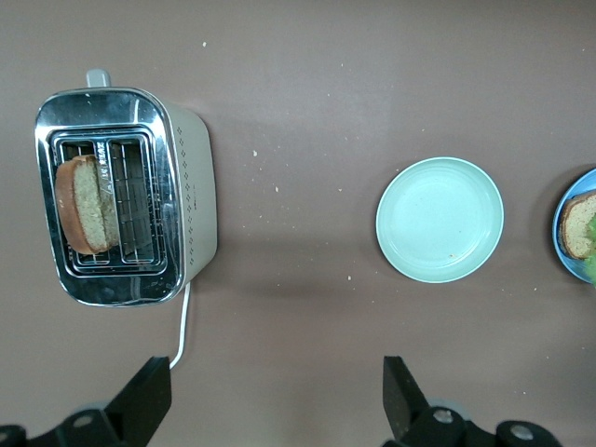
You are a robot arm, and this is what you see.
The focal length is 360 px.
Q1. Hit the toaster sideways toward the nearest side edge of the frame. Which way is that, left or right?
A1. Left

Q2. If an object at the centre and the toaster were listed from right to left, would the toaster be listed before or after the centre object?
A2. After

